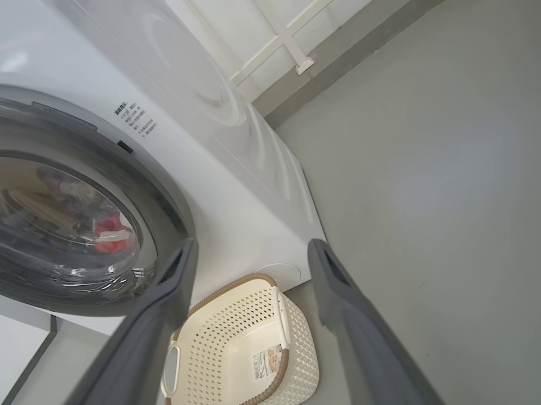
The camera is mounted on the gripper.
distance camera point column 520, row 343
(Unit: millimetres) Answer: 356
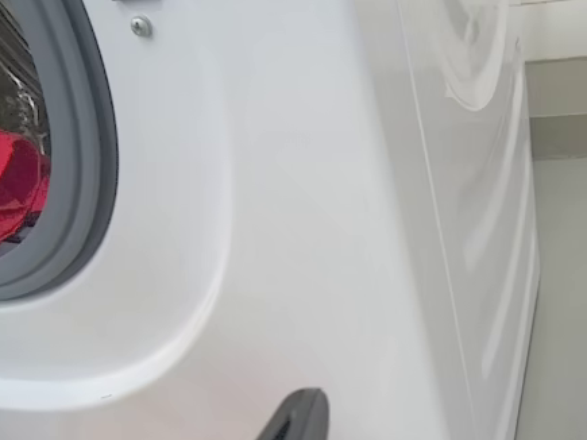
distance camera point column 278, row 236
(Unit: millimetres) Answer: 314
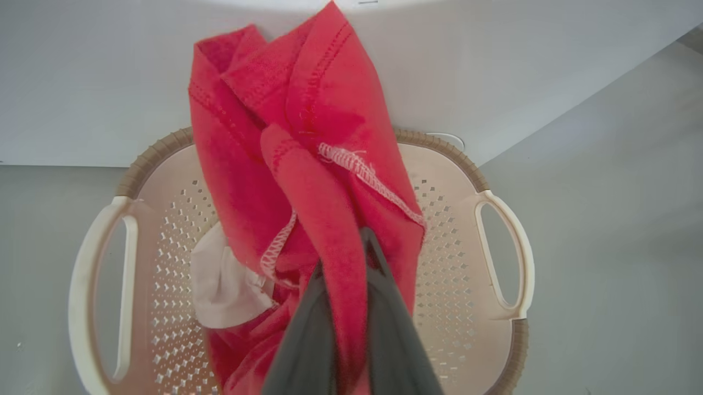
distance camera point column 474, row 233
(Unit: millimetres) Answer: 225
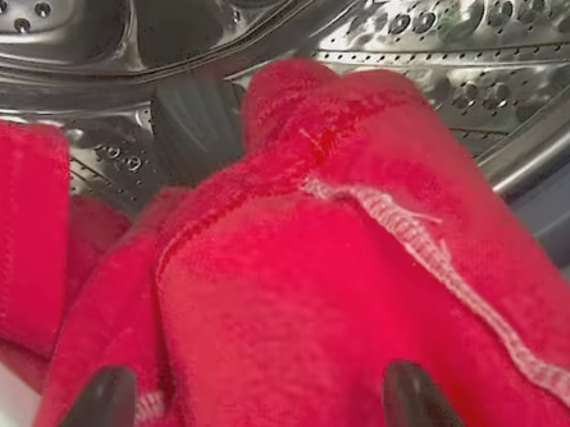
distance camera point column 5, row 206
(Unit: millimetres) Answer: 148
